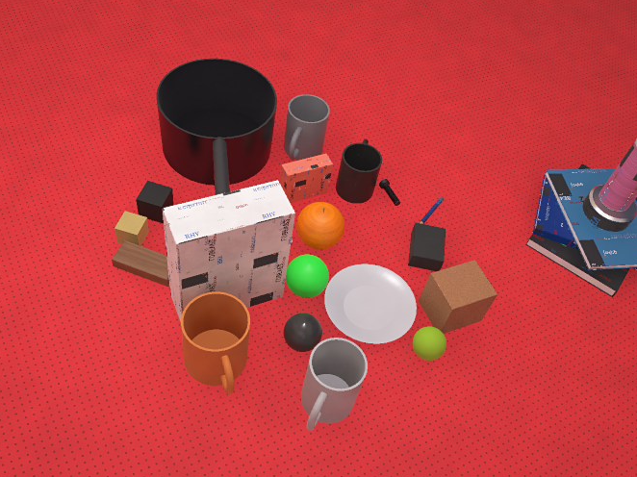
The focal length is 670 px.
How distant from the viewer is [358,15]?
4.989ft

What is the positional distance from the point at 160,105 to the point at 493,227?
0.613 metres

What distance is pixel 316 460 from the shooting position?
897mm

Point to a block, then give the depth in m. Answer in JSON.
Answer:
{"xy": [426, 247], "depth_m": 1.100}

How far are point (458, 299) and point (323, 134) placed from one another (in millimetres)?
397

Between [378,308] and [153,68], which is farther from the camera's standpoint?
[153,68]

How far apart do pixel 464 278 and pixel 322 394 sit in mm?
299

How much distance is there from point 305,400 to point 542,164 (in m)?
0.693

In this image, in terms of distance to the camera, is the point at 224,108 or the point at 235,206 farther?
the point at 224,108

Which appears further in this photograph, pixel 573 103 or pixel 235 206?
pixel 573 103

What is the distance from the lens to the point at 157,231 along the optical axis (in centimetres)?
109.2

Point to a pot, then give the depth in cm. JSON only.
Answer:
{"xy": [216, 112], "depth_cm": 126.9}

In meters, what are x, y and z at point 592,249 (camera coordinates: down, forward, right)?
(0.019, 1.125, 0.459)

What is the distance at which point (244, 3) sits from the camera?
1.495m

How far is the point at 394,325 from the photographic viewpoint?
1.028 m

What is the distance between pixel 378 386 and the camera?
3.194ft

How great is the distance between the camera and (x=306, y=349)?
963mm

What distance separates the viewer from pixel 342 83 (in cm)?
137.2

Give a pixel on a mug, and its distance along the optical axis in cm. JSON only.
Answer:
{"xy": [303, 132], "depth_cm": 116.9}

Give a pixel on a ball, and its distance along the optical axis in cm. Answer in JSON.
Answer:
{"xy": [302, 332], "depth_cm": 95.1}

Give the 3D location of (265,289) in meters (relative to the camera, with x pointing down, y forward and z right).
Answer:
(0.077, 1.006, -0.080)
